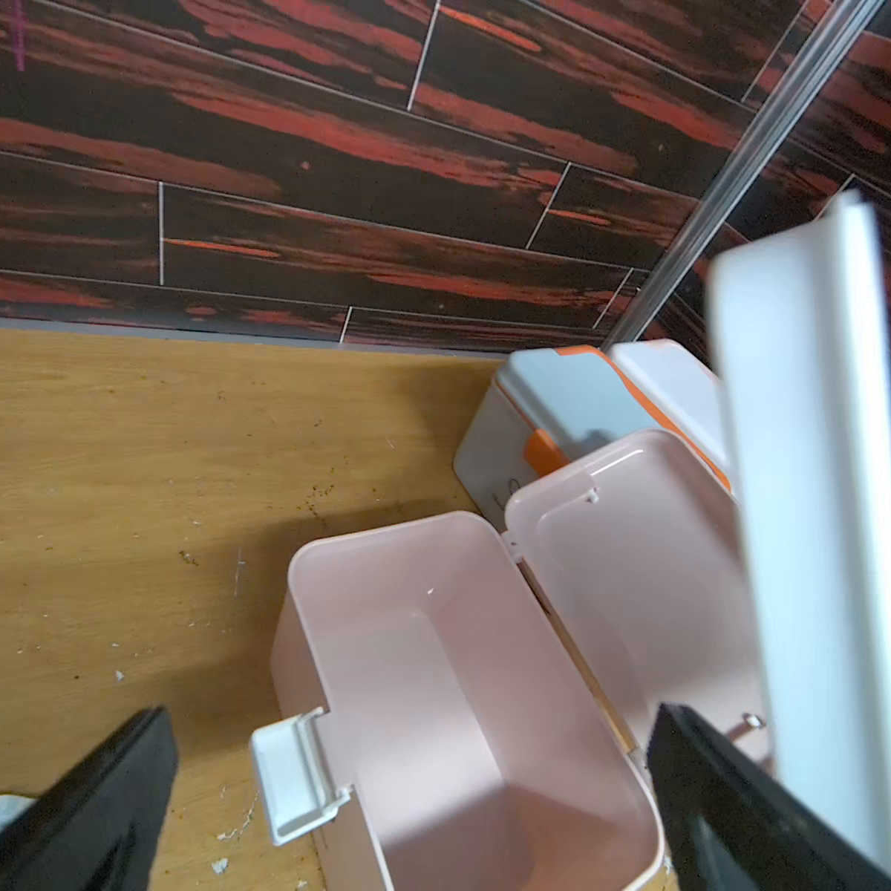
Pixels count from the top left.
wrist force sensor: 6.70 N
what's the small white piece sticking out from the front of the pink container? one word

latch

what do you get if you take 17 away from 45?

you get 28

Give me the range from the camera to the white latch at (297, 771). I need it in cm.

About 24.2 centimetres.

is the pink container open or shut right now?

it's open, with its lid folded back.

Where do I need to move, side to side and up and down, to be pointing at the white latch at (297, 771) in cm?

Left 5.1 centimetres, down 15.1 centimetres.

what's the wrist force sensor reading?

the wrist force sensor reads 6.70 N.

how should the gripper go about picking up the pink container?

grip the sides gently, keep it level

